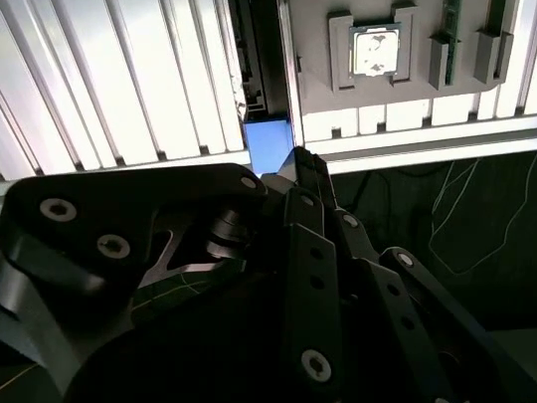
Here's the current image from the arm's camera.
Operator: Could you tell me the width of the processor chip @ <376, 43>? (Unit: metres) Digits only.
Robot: 0.034
